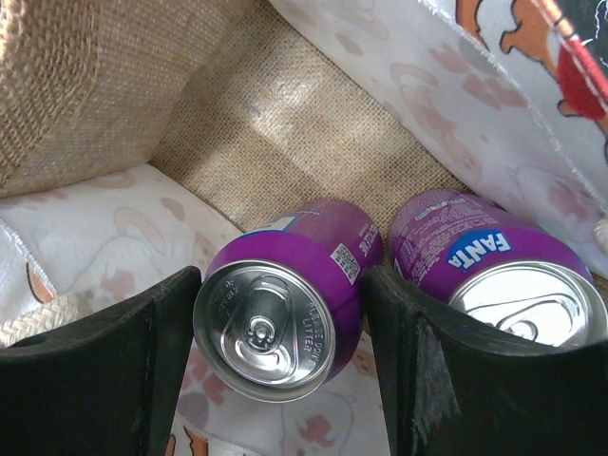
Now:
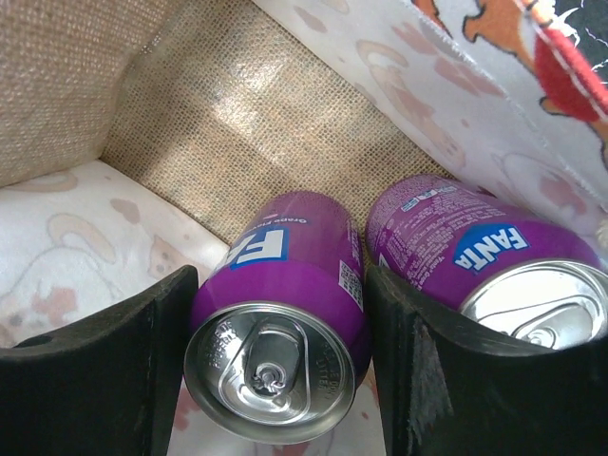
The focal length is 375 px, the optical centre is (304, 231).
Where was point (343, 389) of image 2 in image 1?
moved
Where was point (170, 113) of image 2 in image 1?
[214, 124]
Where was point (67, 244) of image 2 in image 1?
[129, 234]
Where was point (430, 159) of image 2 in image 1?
[450, 173]
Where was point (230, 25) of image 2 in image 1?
[273, 47]
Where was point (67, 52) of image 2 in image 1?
[150, 70]
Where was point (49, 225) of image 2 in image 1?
[115, 216]
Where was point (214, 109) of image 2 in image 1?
[254, 121]
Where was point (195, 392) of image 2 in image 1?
on the gripper
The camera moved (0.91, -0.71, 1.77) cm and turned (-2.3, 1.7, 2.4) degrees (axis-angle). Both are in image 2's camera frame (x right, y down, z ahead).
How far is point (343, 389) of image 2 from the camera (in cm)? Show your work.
In image 1: it moved, so can't triangulate
Estimated depth ≈ 10.8 cm
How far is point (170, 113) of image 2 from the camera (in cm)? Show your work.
In image 1: (214, 124)
Lens distortion: small
Corrected for the turn = (214, 124) rotated by (2.3, -1.7, -2.4) degrees = (196, 111)
Disparity in x = 196 - 170 = 26 px
Pixels from centre = 196 - 304 = -108 px
Depth = (focal length * move right - pixels from centre * move ahead) / disparity = (375 * 0.91 - (-108) * 1.77) / 26 = (341.25 - (-191.16)) / 26 = 532.41 / 26 = 20.5 cm
